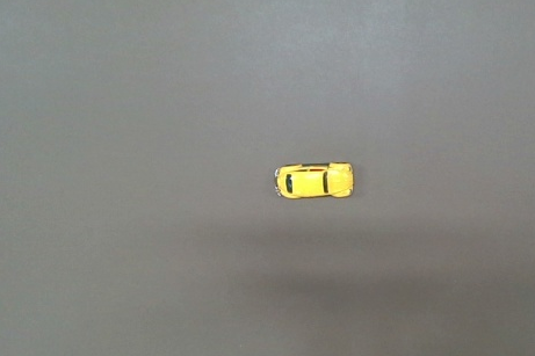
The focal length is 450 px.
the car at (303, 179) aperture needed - 4.5 cm
